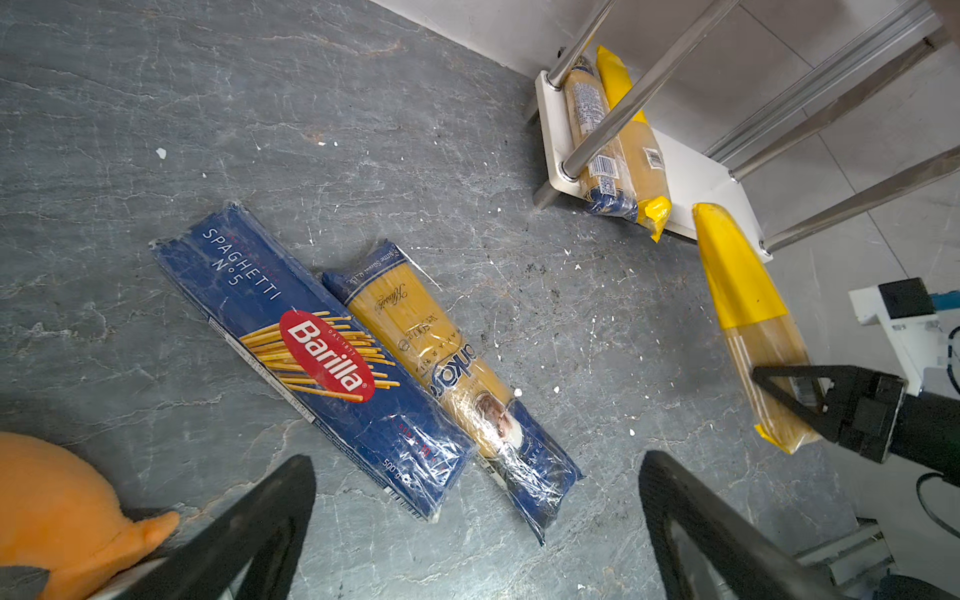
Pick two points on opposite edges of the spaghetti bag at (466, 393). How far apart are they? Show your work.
Real size ≈ 25.9 cm
Opposite edges: (359, 264), (559, 504)
Apparent size = sqrt((559 - 359)^2 + (504 - 264)^2) = 312 px
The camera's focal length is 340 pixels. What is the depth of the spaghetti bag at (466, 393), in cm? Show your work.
Depth = focal length * real size / apparent size = 340 * 25.9 / 312 = 28.2 cm
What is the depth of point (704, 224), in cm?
40.8
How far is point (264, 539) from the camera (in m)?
0.076
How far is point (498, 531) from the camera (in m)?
0.291
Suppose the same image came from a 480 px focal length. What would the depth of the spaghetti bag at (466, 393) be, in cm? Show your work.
Depth = focal length * real size / apparent size = 480 * 25.9 / 312 = 39.8 cm
